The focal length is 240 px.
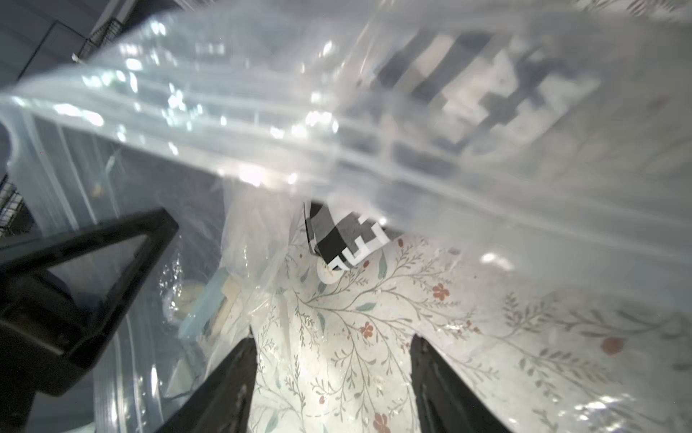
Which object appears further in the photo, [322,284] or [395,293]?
[322,284]

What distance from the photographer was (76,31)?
47.9 cm

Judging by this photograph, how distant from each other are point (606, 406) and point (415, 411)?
121 mm

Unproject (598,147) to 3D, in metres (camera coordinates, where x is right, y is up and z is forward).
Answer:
(0.191, 0.044, 0.176)

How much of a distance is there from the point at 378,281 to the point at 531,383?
13.9 centimetres

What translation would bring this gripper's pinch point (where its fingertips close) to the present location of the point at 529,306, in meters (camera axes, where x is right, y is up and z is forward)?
(0.140, -0.013, 0.080)

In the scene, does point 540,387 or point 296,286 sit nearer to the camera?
point 540,387

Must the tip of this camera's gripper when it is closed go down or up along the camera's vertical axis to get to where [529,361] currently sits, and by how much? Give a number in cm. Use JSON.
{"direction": "down", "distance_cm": 4.5}

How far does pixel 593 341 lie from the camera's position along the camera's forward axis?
149 mm

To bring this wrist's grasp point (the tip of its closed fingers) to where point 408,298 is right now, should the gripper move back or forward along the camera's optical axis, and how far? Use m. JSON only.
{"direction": "forward", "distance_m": 0.143}

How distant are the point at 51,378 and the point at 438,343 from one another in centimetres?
23.7

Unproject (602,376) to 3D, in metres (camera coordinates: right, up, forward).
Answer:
(0.157, -0.090, 0.142)

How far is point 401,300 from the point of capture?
9.54 inches

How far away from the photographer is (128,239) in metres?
0.127

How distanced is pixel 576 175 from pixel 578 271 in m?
0.067

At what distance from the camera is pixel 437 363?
7.6cm

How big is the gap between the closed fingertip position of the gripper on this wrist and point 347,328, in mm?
194

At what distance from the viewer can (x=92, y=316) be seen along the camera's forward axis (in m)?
0.115

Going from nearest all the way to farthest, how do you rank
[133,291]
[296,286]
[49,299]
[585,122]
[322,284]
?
[49,299] → [133,291] → [585,122] → [322,284] → [296,286]

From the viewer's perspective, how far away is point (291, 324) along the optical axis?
0.341 meters

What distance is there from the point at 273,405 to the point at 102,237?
0.983 feet

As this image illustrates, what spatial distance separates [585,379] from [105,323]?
26.6 centimetres

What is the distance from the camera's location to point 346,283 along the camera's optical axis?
29.6cm

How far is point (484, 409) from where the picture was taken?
6.1cm

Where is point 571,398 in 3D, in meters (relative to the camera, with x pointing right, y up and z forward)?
(0.144, -0.106, 0.148)

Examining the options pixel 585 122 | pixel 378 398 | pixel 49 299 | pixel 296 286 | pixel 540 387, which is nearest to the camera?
pixel 49 299

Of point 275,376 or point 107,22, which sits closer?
point 275,376
